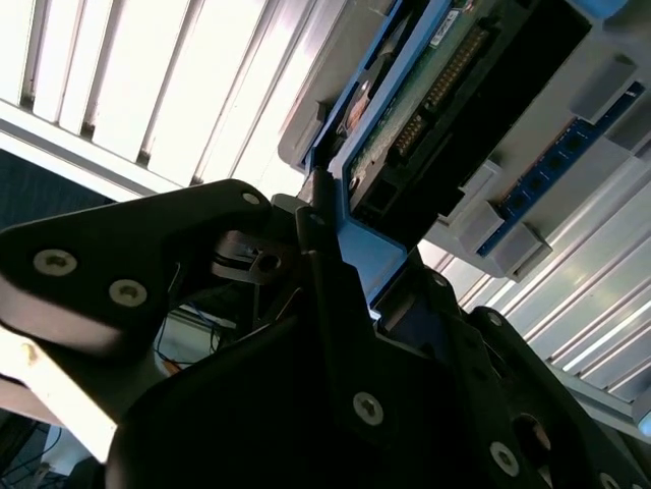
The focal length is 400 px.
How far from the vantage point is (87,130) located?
279 mm

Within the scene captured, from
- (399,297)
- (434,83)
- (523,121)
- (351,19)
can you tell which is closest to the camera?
(434,83)

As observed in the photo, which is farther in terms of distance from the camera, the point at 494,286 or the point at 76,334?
the point at 494,286

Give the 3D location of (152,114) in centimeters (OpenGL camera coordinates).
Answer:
(-11.6, 8.5, -27.0)

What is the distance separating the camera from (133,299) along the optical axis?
0.07 meters

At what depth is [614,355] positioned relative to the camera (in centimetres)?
37.5

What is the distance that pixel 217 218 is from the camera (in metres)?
0.10

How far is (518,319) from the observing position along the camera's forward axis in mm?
354

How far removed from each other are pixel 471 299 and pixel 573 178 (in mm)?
123

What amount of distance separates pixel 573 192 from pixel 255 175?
0.741 feet

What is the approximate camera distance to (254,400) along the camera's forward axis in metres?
0.07

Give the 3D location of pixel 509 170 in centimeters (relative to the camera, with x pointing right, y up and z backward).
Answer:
(12.7, 4.8, -27.5)

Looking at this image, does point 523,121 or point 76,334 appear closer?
point 76,334

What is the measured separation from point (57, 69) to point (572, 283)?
1.351ft

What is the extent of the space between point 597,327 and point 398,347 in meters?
0.35

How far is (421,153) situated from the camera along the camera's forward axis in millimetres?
112

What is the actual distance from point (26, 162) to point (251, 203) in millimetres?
1383

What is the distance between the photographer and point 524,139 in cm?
26.3

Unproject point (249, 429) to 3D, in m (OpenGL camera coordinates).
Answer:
(-0.011, -0.029, -0.061)

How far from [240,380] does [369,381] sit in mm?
22

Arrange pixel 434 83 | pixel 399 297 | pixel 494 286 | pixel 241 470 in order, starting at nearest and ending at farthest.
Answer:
1. pixel 241 470
2. pixel 434 83
3. pixel 399 297
4. pixel 494 286

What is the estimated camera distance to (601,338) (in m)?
0.36
